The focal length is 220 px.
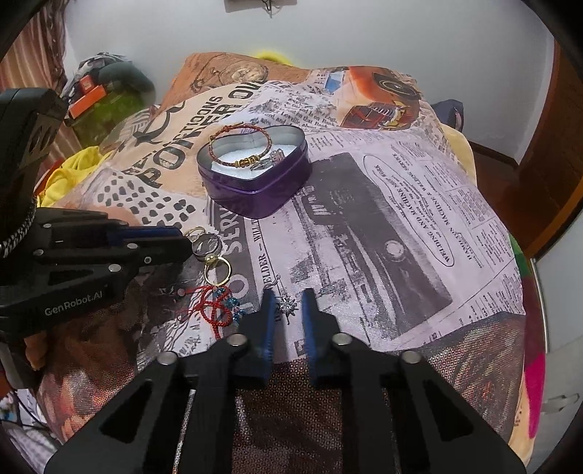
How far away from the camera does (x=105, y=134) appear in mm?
1020

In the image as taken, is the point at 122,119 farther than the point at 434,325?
Yes

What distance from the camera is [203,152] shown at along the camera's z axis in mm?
192

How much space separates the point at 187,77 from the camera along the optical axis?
0.491 m

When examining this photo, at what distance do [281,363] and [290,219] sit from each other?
0.318 feet

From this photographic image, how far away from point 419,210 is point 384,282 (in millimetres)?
81

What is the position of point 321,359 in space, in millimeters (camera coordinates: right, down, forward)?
(13, 42, 72)

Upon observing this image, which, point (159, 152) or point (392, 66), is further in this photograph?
point (392, 66)

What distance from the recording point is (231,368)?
0.065 metres

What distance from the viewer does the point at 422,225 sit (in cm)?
14.7

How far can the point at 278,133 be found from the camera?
0.657ft

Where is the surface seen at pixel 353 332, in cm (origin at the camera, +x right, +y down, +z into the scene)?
(3.6, 4.7, 10.5)

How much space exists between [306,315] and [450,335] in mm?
85

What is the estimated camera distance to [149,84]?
1.126 m

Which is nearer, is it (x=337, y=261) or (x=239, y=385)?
(x=239, y=385)

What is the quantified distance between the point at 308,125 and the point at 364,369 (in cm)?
28.3

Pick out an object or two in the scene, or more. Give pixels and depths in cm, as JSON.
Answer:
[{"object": "silver pendant", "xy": [288, 305], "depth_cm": 12.1}]

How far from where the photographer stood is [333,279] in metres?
0.127
